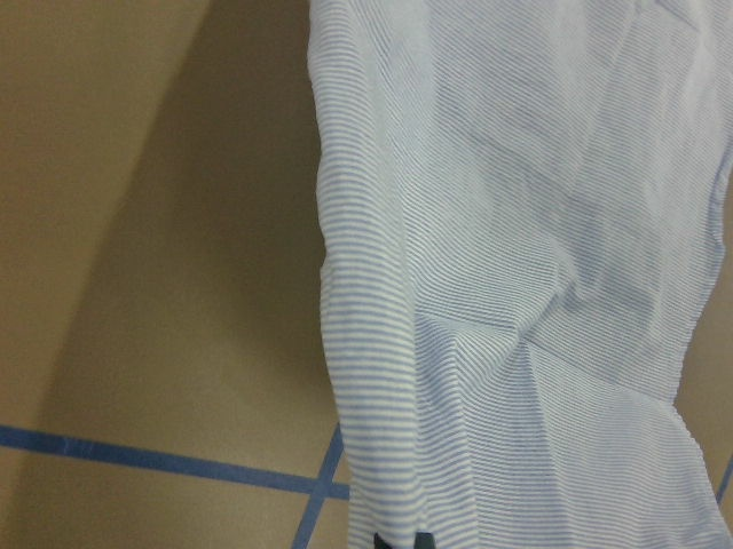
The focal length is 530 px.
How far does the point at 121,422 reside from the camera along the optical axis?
249 millimetres

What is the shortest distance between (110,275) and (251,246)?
0.064 m

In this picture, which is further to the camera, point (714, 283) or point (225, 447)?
point (714, 283)

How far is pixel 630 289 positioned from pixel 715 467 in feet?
0.656

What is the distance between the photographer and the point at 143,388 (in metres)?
0.250

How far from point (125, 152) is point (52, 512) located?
167mm

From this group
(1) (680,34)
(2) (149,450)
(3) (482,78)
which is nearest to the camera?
(2) (149,450)

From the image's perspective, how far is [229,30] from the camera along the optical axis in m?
0.245

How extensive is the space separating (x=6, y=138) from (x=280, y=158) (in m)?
0.114

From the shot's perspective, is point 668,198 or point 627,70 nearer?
point 627,70

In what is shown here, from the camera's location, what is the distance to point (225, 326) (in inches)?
10.25

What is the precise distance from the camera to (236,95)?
24.9cm

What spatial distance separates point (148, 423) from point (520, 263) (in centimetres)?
22.0

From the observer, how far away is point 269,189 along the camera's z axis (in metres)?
0.259

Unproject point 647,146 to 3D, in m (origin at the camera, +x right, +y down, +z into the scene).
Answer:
(0.189, -0.088, 0.359)

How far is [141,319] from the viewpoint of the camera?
0.805 ft

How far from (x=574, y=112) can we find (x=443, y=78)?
3.70 inches

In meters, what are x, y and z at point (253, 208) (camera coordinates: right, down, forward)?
(-0.055, -0.033, 0.257)

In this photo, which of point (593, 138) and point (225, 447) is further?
point (593, 138)

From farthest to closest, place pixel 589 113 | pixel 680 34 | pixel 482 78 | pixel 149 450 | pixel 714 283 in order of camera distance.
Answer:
1. pixel 714 283
2. pixel 680 34
3. pixel 589 113
4. pixel 482 78
5. pixel 149 450

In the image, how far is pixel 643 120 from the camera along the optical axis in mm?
355

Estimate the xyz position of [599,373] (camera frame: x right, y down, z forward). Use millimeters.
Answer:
(156, 64, 358)

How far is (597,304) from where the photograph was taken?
1.149ft
